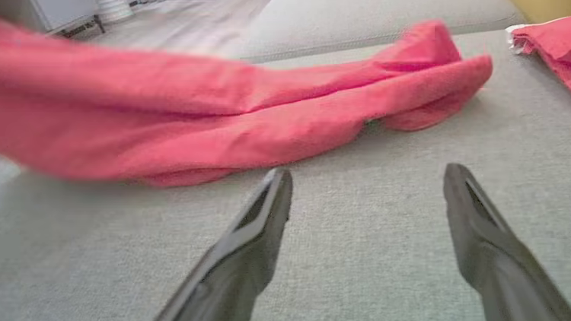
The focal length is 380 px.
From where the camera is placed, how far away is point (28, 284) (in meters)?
0.258

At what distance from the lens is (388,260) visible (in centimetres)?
19.0

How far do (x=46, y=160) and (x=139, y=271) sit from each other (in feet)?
0.391

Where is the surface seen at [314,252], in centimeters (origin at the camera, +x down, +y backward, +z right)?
(5.0, -20.8, 1.6)

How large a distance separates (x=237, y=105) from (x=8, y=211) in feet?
0.646

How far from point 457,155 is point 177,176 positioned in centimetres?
19.6

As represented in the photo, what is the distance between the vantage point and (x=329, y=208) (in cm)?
22.7

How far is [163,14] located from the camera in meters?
3.291

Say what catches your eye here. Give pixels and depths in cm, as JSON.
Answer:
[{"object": "garment", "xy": [179, 110], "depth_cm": 29.5}]

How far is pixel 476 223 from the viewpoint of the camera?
78mm

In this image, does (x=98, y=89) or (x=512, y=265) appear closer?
(x=512, y=265)

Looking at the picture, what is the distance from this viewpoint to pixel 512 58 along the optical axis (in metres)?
0.319

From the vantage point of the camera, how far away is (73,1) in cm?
281.8

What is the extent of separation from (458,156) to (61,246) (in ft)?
0.874

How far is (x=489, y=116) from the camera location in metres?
0.253

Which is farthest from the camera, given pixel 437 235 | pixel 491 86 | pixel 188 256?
pixel 491 86

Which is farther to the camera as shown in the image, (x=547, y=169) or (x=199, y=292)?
(x=547, y=169)

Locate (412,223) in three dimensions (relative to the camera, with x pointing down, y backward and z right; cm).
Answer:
(3.5, -20.2, 7.0)
